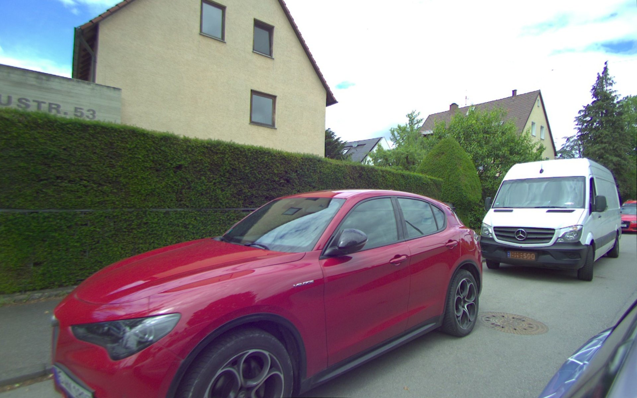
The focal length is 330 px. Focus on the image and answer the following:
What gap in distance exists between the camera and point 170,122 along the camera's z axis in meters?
11.4

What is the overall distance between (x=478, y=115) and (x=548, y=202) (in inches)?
377

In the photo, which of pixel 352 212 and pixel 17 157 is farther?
pixel 17 157

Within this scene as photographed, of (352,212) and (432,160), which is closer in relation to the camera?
(352,212)

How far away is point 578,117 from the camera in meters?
31.3

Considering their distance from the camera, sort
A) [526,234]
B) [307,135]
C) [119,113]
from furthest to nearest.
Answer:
1. [307,135]
2. [119,113]
3. [526,234]

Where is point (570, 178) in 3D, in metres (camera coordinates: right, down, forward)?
(6.17, -0.39, 7.93)

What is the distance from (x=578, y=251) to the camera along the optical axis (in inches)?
240

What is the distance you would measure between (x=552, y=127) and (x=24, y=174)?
40219 mm

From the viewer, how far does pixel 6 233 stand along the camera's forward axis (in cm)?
417

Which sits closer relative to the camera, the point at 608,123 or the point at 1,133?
the point at 1,133

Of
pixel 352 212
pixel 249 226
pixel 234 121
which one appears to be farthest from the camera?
pixel 234 121

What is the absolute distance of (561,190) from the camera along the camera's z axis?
8112 millimetres

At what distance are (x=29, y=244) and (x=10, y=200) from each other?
1.90ft

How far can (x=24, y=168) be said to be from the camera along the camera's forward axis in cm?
422

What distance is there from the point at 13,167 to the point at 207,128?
8.30 meters

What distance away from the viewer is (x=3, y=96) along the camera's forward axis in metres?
8.40

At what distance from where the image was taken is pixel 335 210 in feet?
9.64

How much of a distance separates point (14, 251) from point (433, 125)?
16437mm

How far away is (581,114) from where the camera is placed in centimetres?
3142

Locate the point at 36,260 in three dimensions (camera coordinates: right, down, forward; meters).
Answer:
(-3.67, 0.83, 4.36)

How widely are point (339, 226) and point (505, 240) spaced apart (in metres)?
4.84

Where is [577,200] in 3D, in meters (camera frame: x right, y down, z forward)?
(5.54, 0.10, 6.94)
